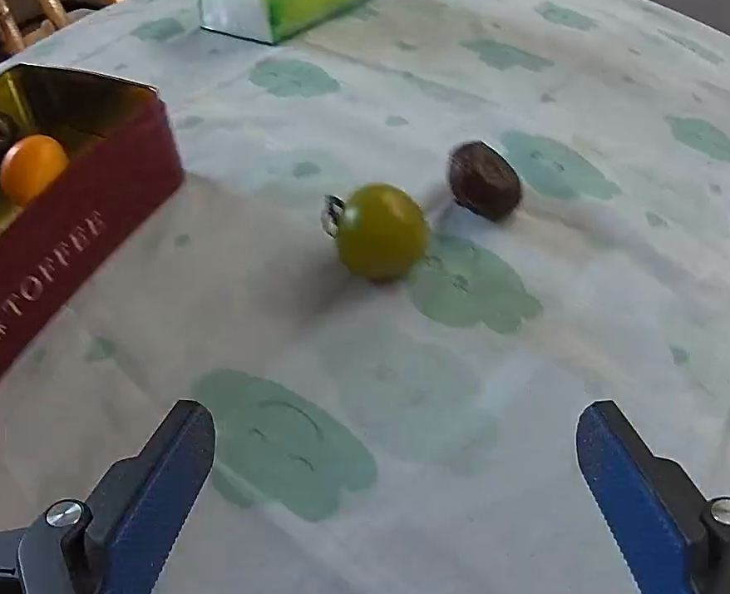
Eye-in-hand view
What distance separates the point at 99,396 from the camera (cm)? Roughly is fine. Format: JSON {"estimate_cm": 17}
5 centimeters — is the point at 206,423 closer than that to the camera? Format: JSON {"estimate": false}
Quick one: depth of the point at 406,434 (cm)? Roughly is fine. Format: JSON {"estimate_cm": 16}
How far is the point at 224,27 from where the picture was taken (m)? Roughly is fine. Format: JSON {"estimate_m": 0.36}
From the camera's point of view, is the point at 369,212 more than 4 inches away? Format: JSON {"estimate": true}
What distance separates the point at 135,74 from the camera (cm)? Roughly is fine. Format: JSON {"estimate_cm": 33}
